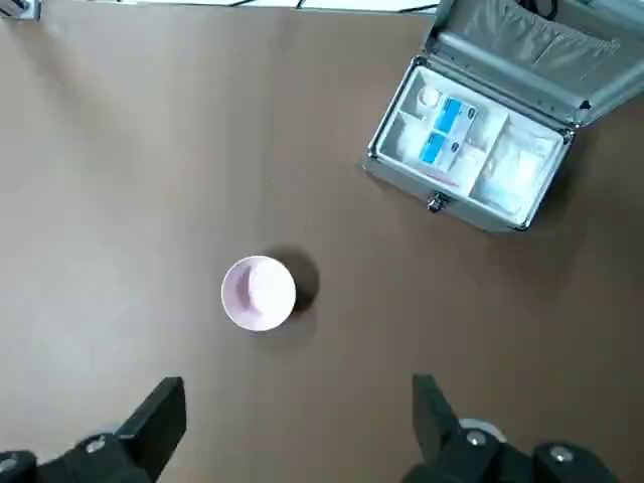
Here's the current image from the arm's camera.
**Question:** How do the pink bowl and the grey hinged case compare, which is closer to the camera?
**Answer:** the grey hinged case

**Question:** Could a parallel gripper set to 25 centimetres close around the pink bowl?
**Answer:** yes

**Question:** Can you estimate how far the grey hinged case at (484, 116) is from the pink bowl at (258, 286)?
**Answer:** 44.1 centimetres

